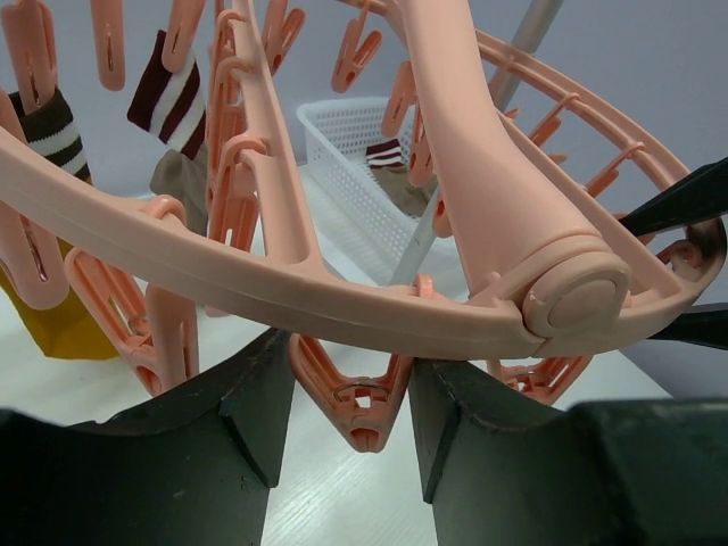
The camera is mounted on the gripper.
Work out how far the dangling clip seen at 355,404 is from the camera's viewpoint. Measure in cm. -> It's about 13.4 cm away.
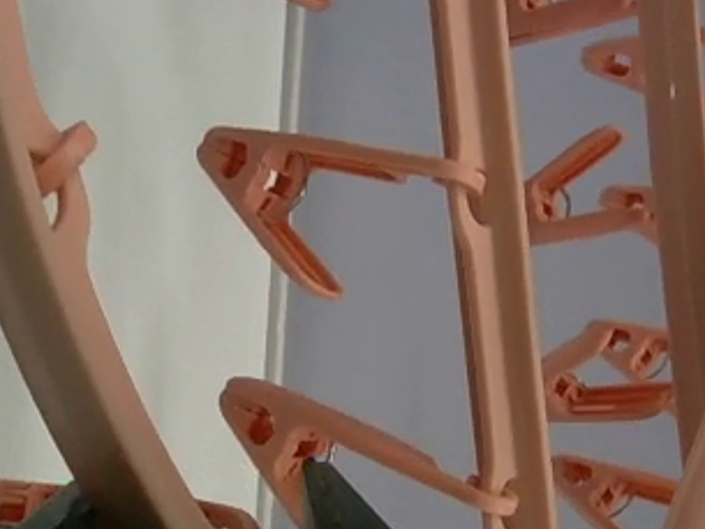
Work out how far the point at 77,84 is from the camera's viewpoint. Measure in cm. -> It's about 53.8 cm away.
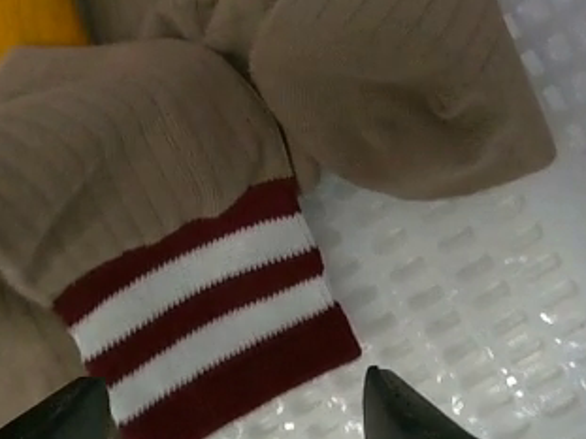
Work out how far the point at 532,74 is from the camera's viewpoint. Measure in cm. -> It's about 18.9 cm away.
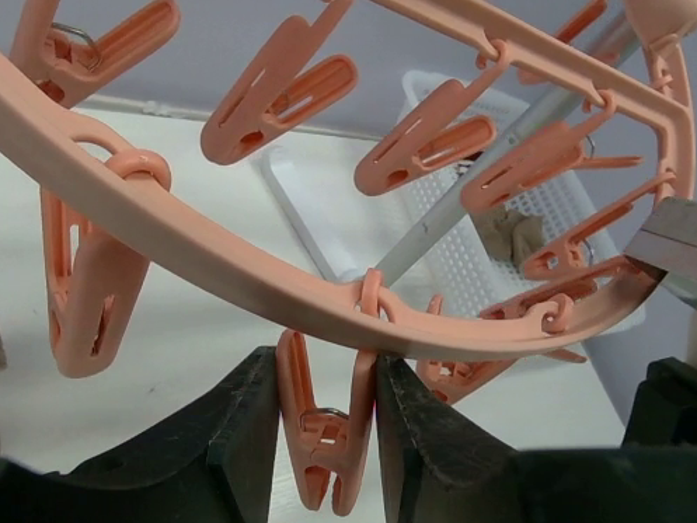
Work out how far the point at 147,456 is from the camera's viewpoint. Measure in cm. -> It's about 7.0 cm away.
